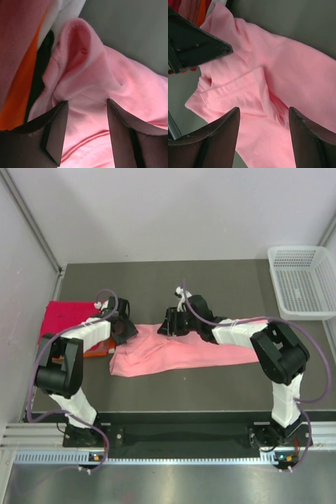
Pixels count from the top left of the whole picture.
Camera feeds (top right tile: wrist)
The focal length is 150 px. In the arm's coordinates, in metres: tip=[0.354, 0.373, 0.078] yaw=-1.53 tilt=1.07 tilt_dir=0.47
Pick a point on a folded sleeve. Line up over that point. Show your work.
Folded sleeve: pixel (242, 89)
Going straight down, the gripper lands at: (289, 107)
Offset right in the picture: about -0.081 m
Offset up in the picture: about 0.025 m
Picture right, in the arm's axes = (cos(yaw), sin(yaw)) = (cos(-1.53), sin(-1.53)) = (0.041, -0.999)
Picture up, in the arm's axes = (-sin(yaw), cos(yaw)) = (0.999, 0.041)
Move = offset right * picture right + offset up * picture up = -0.081 * (0.041, -0.999) + 0.025 * (0.999, 0.041) = (0.022, 0.082) m
Target = tip + move = (0.354, 0.373) + (0.022, 0.082) = (0.376, 0.455) m
Length of the move = sqrt(0.022^2 + 0.082^2) = 0.085 m
Lined up before moving (within 0.02 m)? 0.085 >= 0.02, so no
